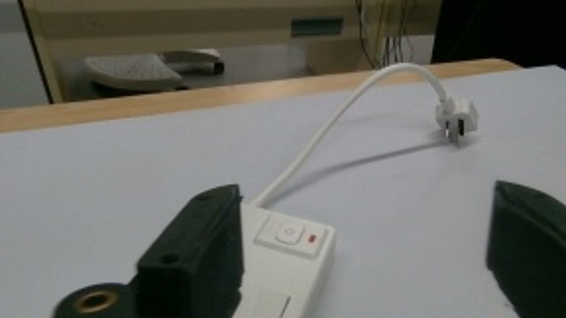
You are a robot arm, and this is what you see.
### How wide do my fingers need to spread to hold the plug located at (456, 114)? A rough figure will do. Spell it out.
three centimetres

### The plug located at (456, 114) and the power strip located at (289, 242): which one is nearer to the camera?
the power strip

